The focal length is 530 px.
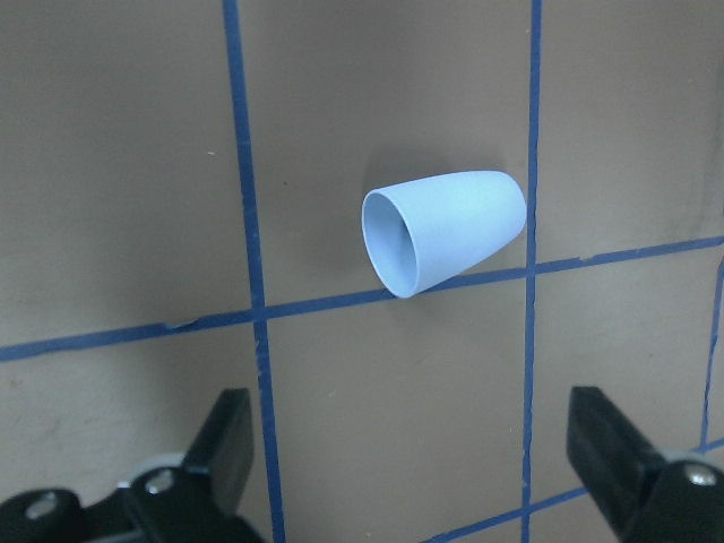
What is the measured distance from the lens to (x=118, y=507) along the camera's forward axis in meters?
0.096

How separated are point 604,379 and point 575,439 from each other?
434mm

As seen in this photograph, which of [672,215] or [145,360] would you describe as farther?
[672,215]

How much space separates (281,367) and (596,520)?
40.0 centimetres

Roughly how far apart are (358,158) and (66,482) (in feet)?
1.011

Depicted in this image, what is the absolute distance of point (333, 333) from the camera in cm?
41.6

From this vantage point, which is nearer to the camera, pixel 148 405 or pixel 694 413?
pixel 148 405

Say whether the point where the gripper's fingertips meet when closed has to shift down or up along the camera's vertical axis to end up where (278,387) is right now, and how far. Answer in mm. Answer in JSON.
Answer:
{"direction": "down", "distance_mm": 52}

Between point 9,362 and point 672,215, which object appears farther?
point 672,215

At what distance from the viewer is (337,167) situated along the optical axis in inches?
15.46

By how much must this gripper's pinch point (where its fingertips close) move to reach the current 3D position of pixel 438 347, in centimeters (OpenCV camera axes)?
(4.6, 2.8, 29.4)

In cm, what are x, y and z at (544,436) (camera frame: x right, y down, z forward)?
(16.9, 16.2, 51.5)

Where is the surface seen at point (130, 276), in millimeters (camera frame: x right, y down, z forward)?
(-162, 5, 356)

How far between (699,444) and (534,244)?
0.348 metres

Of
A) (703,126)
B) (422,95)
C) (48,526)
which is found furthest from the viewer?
(703,126)

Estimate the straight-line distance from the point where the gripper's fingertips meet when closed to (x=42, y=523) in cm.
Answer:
9.8

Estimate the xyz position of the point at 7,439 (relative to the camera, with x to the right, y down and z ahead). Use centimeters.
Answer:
(-24.0, 11.2, 34.7)

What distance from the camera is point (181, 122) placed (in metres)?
0.350

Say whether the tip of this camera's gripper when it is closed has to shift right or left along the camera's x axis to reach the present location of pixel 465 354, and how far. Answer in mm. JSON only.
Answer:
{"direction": "right", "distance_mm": 71}

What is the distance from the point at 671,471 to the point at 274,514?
1.276 ft

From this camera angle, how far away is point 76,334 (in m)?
0.351

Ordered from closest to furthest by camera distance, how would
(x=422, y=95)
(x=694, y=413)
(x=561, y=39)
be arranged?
(x=422, y=95), (x=561, y=39), (x=694, y=413)

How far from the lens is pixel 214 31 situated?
34.6 centimetres

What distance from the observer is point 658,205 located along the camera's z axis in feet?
1.674

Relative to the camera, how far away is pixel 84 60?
324 mm

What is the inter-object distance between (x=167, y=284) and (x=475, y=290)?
0.811ft

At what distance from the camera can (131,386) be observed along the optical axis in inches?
14.54
